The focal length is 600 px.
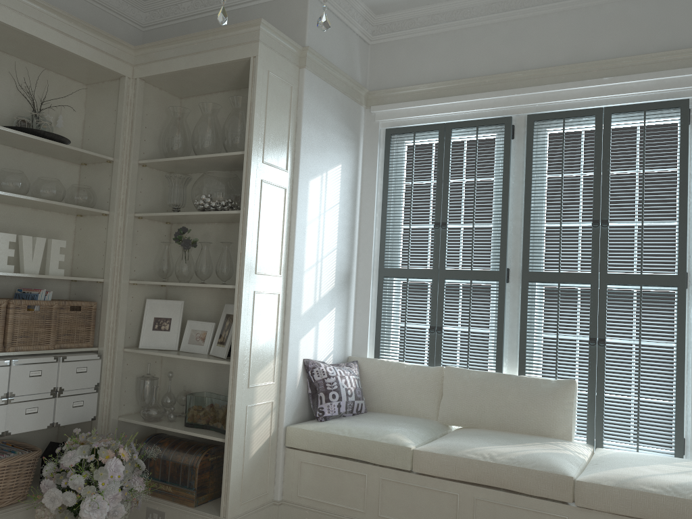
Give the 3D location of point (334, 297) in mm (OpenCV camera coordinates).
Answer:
(-77, 248, 3897)

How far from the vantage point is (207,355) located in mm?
3475

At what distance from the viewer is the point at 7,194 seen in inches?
121

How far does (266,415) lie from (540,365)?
1.65 metres

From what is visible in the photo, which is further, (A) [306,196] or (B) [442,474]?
(A) [306,196]

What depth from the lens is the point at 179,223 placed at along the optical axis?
3.90 metres

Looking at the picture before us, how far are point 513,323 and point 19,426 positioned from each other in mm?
2796

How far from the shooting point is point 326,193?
3.79 metres

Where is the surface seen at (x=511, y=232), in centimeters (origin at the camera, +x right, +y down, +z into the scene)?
(103, -17, 372)

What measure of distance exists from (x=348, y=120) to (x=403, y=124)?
390 millimetres

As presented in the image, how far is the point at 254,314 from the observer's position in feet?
10.6

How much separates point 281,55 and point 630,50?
78.7 inches

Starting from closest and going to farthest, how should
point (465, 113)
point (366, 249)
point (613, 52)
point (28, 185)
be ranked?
1. point (28, 185)
2. point (613, 52)
3. point (465, 113)
4. point (366, 249)

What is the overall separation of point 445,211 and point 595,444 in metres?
1.63

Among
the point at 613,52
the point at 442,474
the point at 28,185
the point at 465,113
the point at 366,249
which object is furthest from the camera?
the point at 366,249

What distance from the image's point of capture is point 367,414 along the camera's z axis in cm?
372

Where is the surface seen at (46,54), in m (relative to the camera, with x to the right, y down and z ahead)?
(-1.68, -1.15, 3.37)

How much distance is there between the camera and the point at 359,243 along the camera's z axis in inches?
165

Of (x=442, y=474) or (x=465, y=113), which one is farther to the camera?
(x=465, y=113)

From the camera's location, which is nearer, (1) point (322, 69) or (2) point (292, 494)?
(2) point (292, 494)

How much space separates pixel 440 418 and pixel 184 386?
62.5 inches

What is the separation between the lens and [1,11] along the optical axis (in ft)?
9.73

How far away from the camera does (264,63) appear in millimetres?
3266
